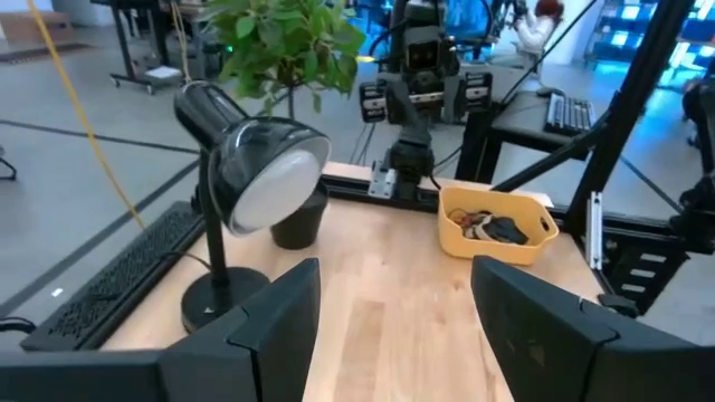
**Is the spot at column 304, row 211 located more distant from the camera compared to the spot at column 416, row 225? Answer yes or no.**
No.

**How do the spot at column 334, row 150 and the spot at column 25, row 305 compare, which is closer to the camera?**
The spot at column 25, row 305.

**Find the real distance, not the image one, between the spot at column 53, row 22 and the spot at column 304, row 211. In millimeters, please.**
6185 mm.

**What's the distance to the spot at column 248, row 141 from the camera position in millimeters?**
316 mm.

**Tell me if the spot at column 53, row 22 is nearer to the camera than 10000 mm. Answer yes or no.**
Yes.

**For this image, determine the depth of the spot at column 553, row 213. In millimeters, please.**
798 mm.

